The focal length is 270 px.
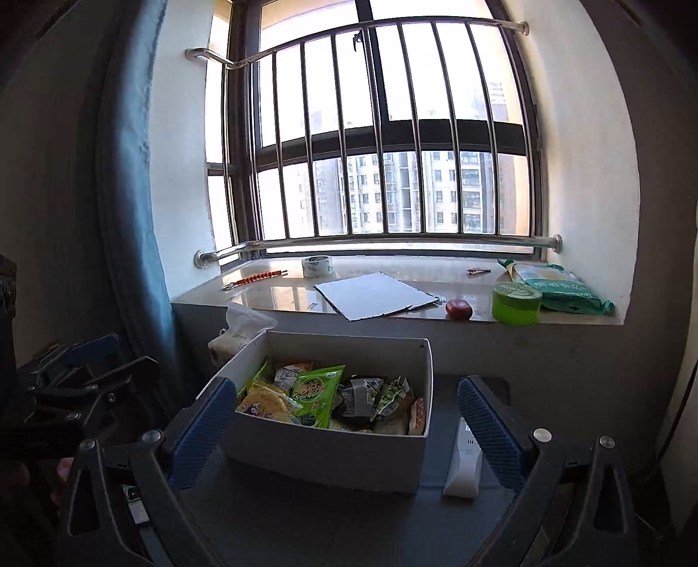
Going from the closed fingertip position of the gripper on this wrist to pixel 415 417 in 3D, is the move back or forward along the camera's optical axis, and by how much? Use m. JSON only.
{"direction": "forward", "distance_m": 0.183}

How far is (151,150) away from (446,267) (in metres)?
1.01

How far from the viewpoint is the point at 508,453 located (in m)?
0.06

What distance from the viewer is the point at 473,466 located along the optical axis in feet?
0.87

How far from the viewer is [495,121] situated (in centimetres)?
65.9

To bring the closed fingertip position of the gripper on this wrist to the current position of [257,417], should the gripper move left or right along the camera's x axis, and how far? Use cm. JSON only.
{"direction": "left", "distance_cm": 9.7}

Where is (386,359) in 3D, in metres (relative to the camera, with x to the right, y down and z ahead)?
(0.069, 0.093, 0.429)

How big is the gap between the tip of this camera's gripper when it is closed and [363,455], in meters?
0.18

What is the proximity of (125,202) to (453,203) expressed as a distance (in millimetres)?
960

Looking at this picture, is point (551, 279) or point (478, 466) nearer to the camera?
point (478, 466)

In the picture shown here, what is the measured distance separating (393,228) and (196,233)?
27.51 inches

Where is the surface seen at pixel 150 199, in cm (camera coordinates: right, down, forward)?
(-54.0, -28.7, 56.7)

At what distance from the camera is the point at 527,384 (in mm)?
449

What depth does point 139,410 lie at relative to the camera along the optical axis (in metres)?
0.70

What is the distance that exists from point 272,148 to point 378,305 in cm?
83.5

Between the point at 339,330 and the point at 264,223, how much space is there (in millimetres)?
728

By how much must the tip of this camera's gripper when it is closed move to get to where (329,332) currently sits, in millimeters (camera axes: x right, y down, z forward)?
(-31, 25, 414)

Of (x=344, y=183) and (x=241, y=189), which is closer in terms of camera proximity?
(x=344, y=183)

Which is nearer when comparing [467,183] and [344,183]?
[467,183]

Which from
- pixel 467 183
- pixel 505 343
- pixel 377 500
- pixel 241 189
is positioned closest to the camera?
pixel 377 500

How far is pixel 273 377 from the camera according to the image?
460 millimetres

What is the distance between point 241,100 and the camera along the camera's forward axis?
90.2 cm

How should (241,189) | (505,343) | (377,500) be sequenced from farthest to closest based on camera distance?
1. (241,189)
2. (505,343)
3. (377,500)

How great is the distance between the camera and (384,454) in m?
0.24

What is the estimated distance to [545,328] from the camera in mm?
403

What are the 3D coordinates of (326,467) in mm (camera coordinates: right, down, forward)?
(-21, 197, 277)

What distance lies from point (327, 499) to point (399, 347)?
254 mm
